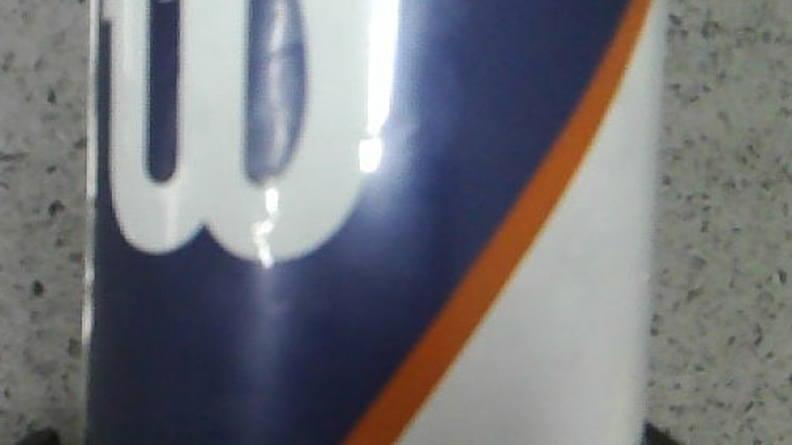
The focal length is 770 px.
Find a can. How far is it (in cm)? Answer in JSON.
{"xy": [376, 117], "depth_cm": 7.0}
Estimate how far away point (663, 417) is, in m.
0.168
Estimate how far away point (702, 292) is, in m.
0.170
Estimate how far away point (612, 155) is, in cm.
7.6
